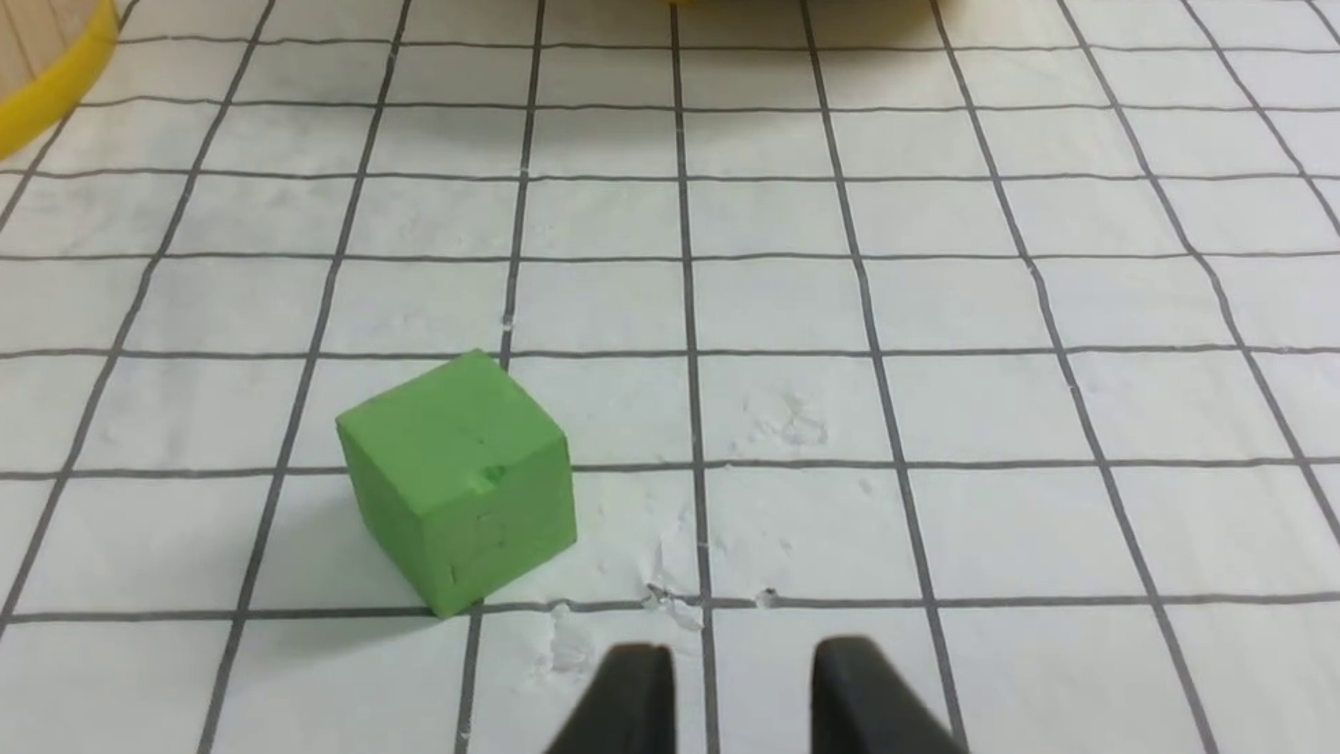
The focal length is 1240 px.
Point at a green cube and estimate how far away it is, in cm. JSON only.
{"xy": [460, 466], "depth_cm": 24.4}
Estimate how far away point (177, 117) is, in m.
0.405
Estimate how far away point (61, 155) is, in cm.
38.9
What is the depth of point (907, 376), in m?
0.318
